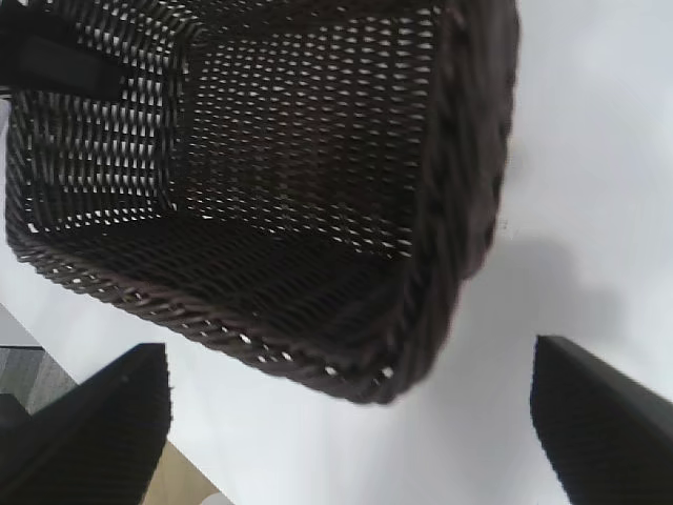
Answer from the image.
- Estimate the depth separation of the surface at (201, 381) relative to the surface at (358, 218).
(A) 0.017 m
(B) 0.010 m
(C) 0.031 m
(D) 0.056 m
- D
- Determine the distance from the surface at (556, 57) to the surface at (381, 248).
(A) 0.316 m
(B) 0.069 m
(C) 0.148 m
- C
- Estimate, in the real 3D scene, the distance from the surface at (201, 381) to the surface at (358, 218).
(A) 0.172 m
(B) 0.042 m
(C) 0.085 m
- A
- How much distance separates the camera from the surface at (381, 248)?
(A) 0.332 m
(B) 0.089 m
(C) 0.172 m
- A
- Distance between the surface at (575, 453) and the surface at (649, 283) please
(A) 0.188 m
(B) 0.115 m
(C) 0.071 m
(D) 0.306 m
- A
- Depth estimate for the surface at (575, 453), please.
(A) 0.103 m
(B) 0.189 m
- A
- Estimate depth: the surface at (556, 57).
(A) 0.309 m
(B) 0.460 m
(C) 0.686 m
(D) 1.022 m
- A
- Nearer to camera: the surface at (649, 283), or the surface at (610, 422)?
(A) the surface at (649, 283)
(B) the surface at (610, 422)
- B
